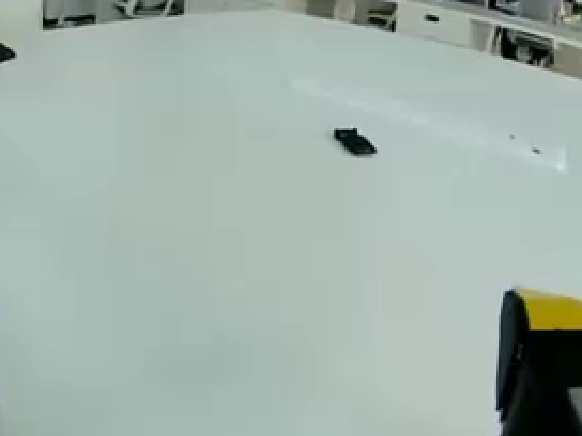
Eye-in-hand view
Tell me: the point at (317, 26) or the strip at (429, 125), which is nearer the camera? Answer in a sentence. Comparing the point at (317, 26) and the strip at (429, 125), the smaller distance from the camera belongs to the strip at (429, 125).
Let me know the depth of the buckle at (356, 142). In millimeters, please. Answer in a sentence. Measured from the camera, the buckle at (356, 142) is 341 mm away.
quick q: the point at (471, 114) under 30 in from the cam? Yes
